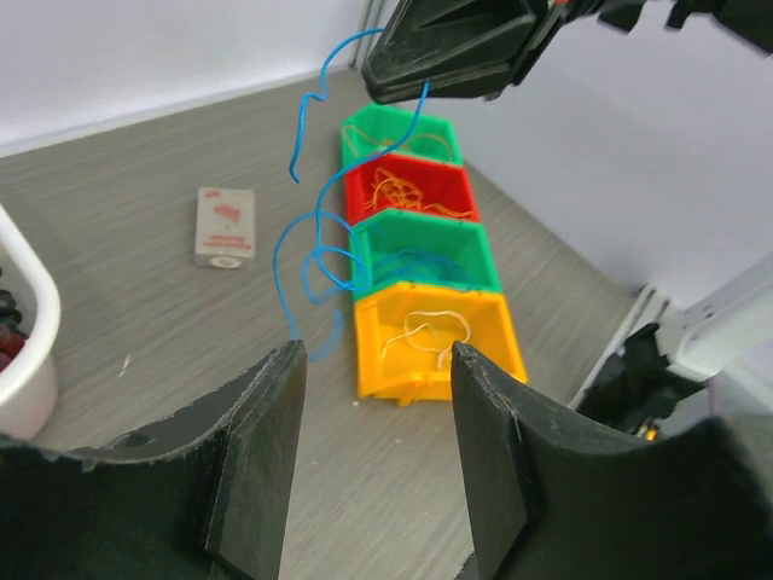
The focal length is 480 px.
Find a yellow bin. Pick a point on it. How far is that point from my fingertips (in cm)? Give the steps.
Where the fingertips would meet: at (376, 350), depth ≈ 14.9 cm
Yellow bin: at (408, 323), depth ≈ 59.2 cm
Ahead = object depth − fingertip depth = 59.2 − 14.9 = 44.3 cm
Right of the fingertips ≈ 3.0 cm
Down from the fingertips ≈ 2.0 cm
Total distance = √(ahead² + right² + down²) = √(44.3² + 3.0² + 2.0²) = 44.4 cm
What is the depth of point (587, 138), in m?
0.78
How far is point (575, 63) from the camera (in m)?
0.74
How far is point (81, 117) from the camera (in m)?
0.65
